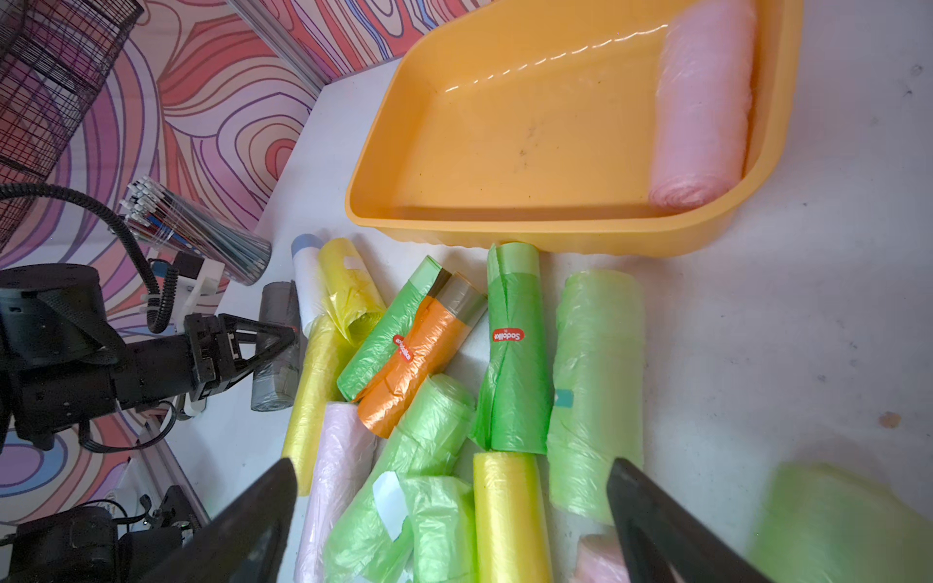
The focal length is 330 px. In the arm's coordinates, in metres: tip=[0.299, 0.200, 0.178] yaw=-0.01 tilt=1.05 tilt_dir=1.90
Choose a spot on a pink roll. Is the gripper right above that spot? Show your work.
Pink roll: pixel (707, 55)
Spot straight below the gripper: (558, 479)
Offset right in the picture: about 0.143 m
Offset up in the picture: about 0.241 m
Picture right, in the arm's axes = (cos(yaw), sin(yaw)) = (cos(-0.01), sin(-0.01)) = (1.000, -0.010)
Picture up, in the arm's axes = (-sin(yaw), cos(yaw)) = (0.010, 1.000)
Move = offset right * picture right + offset up * picture up = 0.143 * (1.000, -0.010) + 0.241 * (0.010, 1.000) = (0.145, 0.240) m
Goal = tip + move = (0.299, 0.200) + (0.145, 0.240) = (0.444, 0.440) m
Length of the move = sqrt(0.145^2 + 0.240^2) = 0.280 m
Lined up (within 0.02 m)? 0.280 >= 0.02, so no
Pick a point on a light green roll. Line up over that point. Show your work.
Light green roll: pixel (594, 434)
Spot straight below the gripper: (558, 479)
Offset right in the picture: about 0.024 m
Offset up in the picture: about 0.021 m
Picture right, in the arm's axes = (cos(yaw), sin(yaw)) = (cos(-0.01), sin(-0.01)) = (1.000, -0.010)
Picture up, in the arm's axes = (-sin(yaw), cos(yaw)) = (0.010, 1.000)
Move = offset right * picture right + offset up * picture up = 0.024 * (1.000, -0.010) + 0.021 * (0.010, 1.000) = (0.024, 0.021) m
Goal = tip + move = (0.299, 0.200) + (0.024, 0.021) = (0.323, 0.221) m
Length of the move = sqrt(0.024^2 + 0.021^2) = 0.032 m
Lined up before moving (within 0.02 m)? 0.032 >= 0.02, so no
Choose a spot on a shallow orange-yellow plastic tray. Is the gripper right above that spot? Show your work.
Shallow orange-yellow plastic tray: pixel (507, 150)
Spot straight below the gripper: (558, 479)
Offset right in the picture: about -0.018 m
Offset up in the picture: about 0.296 m
Picture right, in the arm's axes = (cos(yaw), sin(yaw)) = (cos(-0.01), sin(-0.01)) = (1.000, -0.010)
Picture up, in the arm's axes = (-sin(yaw), cos(yaw)) = (0.010, 1.000)
Move = offset right * picture right + offset up * picture up = -0.018 * (1.000, -0.010) + 0.296 * (0.010, 1.000) = (-0.015, 0.296) m
Goal = tip + move = (0.299, 0.200) + (-0.015, 0.296) = (0.284, 0.496) m
Length of the move = sqrt((-0.015)^2 + 0.296^2) = 0.296 m
Lined up (within 0.02 m)? 0.296 >= 0.02, so no
